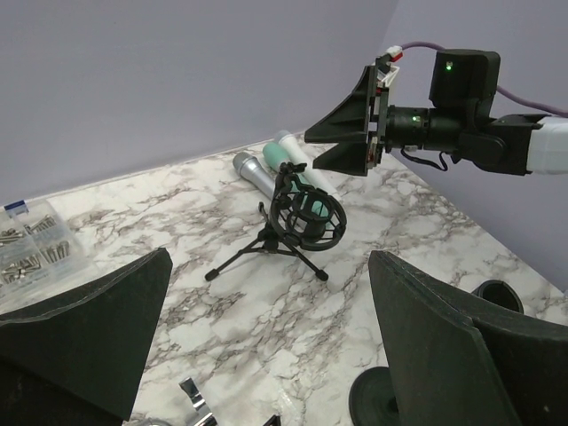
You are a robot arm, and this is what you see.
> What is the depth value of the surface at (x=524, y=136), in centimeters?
37.8 cm
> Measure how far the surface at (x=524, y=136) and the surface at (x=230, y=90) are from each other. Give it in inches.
20.2 in
